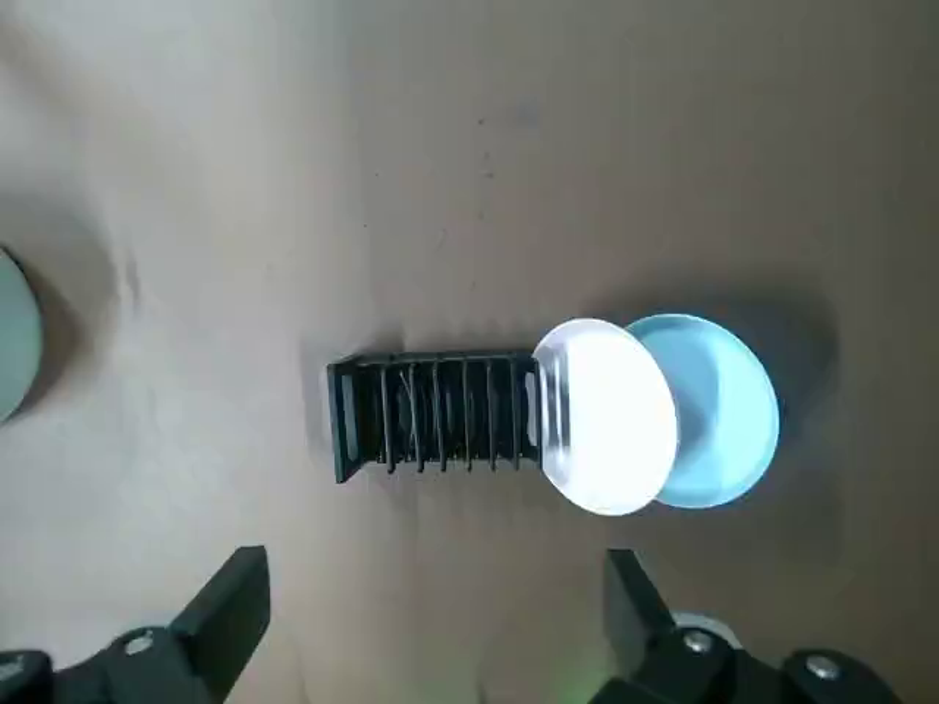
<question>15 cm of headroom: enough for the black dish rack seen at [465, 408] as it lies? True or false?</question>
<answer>True</answer>
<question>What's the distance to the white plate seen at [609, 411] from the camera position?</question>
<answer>The z-distance from the camera to the white plate seen at [609, 411] is 55.1 cm.</answer>
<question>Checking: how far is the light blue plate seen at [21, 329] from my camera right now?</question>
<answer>The z-distance from the camera to the light blue plate seen at [21, 329] is 60.9 cm.</answer>
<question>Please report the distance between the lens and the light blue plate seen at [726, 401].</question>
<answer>As far as I can tell, the light blue plate seen at [726, 401] is 52.4 cm from the camera.</answer>
